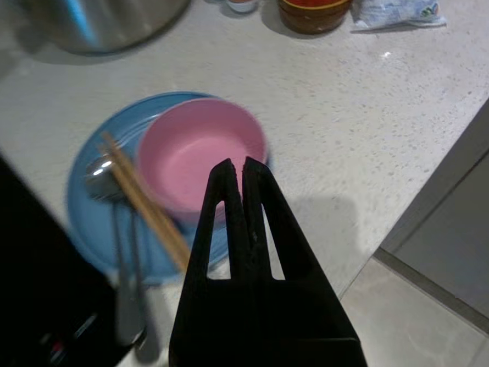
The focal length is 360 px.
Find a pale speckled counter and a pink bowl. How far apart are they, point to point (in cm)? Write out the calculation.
Pale speckled counter: at (352, 119), depth ≈ 34.4 cm
Pink bowl: at (200, 152), depth ≈ 33.5 cm
Difference across the image ≈ 15.0 cm
Depth difference = 34.4 - 33.5 = 0.9 cm
Distance = sqrt(difference across the image^2 + depth difference^2) = sqrt(15.0^2 + 0.9^2) = 15.0 cm
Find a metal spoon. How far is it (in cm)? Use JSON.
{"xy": [101, 176], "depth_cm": 33.0}
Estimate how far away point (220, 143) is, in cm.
33.4
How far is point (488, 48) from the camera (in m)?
0.344
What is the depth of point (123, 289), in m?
0.294
